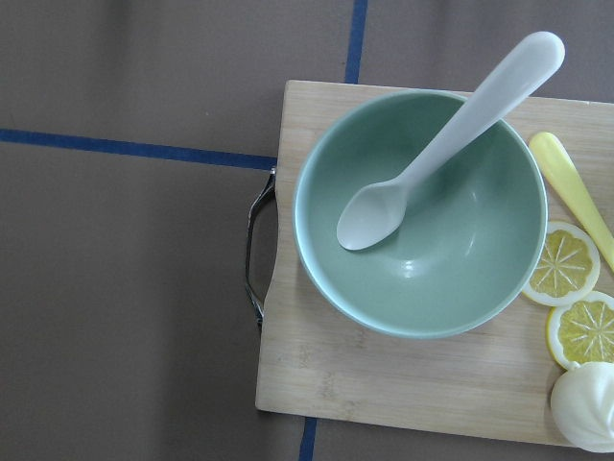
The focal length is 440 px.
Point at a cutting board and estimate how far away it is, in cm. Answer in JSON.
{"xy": [481, 383], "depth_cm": 31.2}
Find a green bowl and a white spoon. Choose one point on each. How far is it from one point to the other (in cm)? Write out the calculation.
Green bowl: pixel (461, 256), depth ≈ 27.9 cm
White spoon: pixel (374, 213), depth ≈ 28.1 cm
Gap across the image ≈ 6.1 cm
Depth gap = 28.1 - 27.9 = 0.2 cm
Straight-line distance = sqrt(gap across the image^2 + depth gap^2) = sqrt(6.1^2 + 0.2^2) = 6.1 cm
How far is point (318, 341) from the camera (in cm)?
31.8
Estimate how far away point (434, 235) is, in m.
0.291
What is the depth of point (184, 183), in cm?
34.0
